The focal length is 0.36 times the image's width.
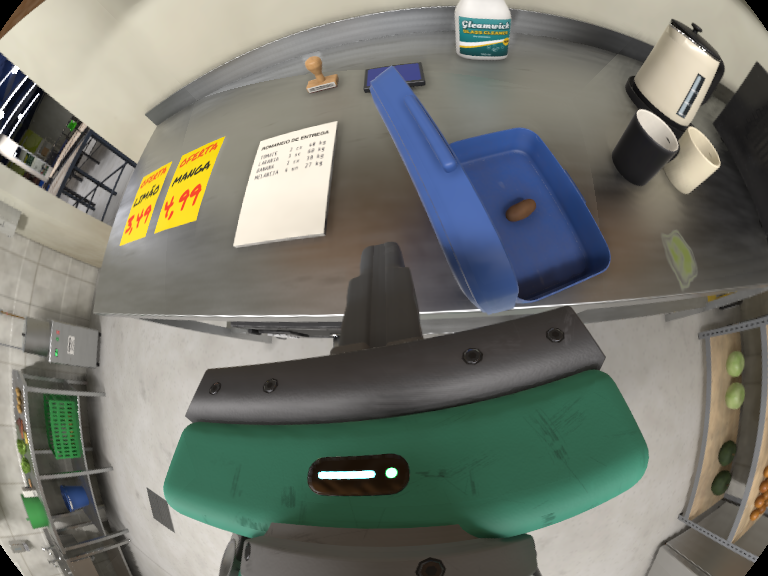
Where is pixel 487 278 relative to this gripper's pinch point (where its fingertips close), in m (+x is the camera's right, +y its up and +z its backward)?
(0.050, -0.011, 0.024)

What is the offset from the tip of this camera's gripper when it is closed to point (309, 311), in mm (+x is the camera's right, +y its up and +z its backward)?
(-89, -44, -174)

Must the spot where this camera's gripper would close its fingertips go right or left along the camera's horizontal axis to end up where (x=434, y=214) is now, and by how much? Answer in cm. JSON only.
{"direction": "right", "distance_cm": 2.7}

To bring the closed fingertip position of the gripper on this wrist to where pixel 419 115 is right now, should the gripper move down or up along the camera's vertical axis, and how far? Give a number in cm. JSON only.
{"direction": "up", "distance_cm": 8.8}

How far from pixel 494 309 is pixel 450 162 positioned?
0.357 ft

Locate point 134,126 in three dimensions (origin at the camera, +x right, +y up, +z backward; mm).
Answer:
(-900, 583, -590)

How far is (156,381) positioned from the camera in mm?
1403

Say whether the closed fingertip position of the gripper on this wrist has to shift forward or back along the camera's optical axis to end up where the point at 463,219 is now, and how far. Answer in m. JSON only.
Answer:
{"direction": "back", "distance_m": 0.020}

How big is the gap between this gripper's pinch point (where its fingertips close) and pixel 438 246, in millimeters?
178

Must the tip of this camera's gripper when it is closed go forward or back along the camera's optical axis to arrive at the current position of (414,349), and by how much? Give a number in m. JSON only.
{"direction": "back", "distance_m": 0.087}

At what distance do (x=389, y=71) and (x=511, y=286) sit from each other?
0.603 feet

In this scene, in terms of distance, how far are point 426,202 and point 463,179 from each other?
0.02m

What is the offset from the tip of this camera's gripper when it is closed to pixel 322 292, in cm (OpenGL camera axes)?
(-7.4, -2.1, -17.7)

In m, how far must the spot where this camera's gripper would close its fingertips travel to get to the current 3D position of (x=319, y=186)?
0.26

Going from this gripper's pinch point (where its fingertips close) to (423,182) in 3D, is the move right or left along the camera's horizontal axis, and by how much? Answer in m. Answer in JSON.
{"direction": "right", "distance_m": 0.022}

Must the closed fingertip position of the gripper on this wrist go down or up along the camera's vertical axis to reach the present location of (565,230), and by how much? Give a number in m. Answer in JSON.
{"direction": "up", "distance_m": 0.055}

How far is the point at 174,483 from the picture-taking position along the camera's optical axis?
0.136 ft

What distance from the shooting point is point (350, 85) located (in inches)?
16.86

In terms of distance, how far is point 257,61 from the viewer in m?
0.50

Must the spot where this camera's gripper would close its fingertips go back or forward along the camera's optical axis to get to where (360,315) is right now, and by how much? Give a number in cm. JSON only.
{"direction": "back", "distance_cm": 5.2}
